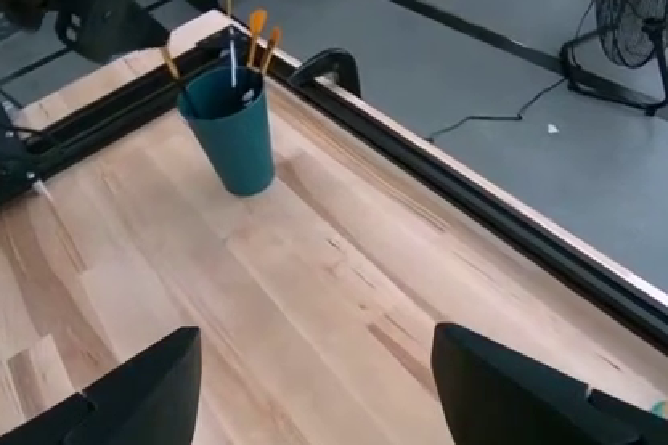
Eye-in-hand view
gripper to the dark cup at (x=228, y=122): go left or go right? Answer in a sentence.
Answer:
Aligning the TCP with the dark cup at (x=228, y=122) requires a shift to the left.
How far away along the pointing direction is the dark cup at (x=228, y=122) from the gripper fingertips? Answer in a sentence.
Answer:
The remaining forward travel before the fingers are even with the dark cup at (x=228, y=122) is 366 mm.
